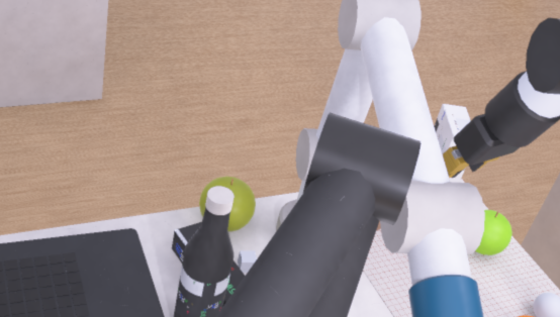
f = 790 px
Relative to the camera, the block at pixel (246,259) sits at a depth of 43.7 inches.
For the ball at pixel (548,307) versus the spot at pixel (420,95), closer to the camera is the spot at pixel (420,95).
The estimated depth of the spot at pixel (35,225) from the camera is 85.0 inches.
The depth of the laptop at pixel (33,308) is 38.9 inches.
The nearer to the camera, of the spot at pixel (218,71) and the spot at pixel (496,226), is the spot at pixel (496,226).
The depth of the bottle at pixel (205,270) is 36.4 inches.
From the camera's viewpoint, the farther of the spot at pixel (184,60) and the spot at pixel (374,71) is the spot at pixel (184,60).
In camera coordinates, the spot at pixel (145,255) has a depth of 43.2 inches.
